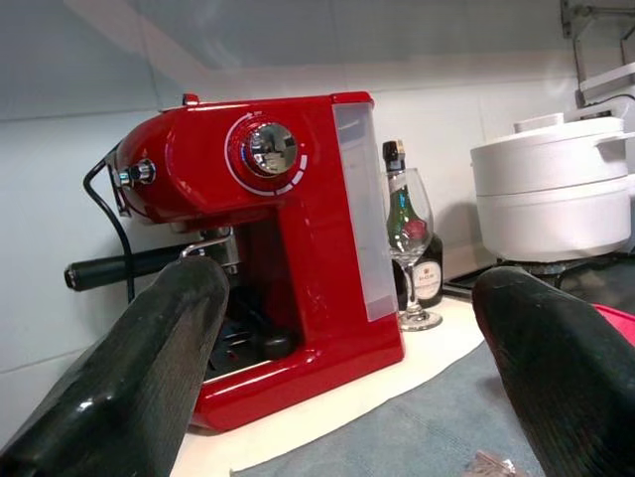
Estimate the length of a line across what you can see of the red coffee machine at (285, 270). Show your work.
True size: about 28.3 cm
Edges: (227, 103), (327, 389)
Size in the image = sqrt((327 - 227)^2 + (389 - 103)^2) = 303 px
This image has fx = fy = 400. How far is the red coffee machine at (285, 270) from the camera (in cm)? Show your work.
Distance = focal length * true size / size in the image = 400 * 28.3 / 303 = 37.4 cm
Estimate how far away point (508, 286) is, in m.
0.087
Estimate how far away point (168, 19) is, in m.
0.546
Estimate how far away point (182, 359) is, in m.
0.071
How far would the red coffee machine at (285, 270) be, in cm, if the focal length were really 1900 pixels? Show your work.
Distance = focal length * true size / size in the image = 1900 * 28.3 / 303 = 177.5 cm
